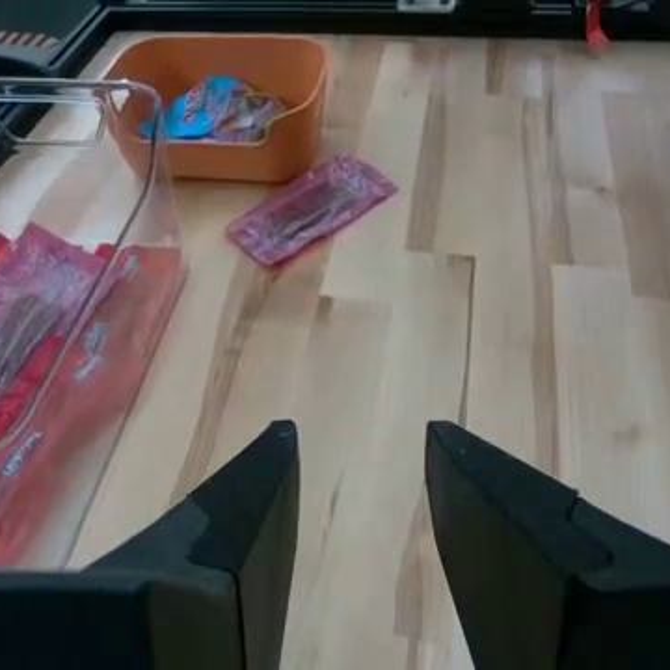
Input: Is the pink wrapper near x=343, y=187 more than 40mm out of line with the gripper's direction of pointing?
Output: No
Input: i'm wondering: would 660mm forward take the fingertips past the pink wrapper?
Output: Yes
